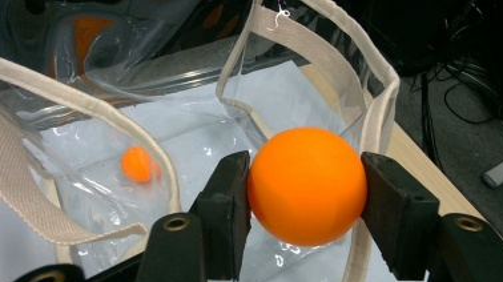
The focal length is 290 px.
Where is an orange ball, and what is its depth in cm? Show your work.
Position in the image: (140, 168)
Edges: (125, 152), (150, 178)
Size in pixels = √((150 − 125)² + (178 − 152)²) = 36 px
Actual size ≈ 3.7 cm
Depth = focal length × actual size ÷ size in pixels = 290 × 3.7 ÷ 36 = 29.8 cm
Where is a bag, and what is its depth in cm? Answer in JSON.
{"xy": [300, 77], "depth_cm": 45.0}
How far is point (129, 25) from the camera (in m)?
0.22
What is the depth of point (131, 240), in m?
0.28
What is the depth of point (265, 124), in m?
0.38
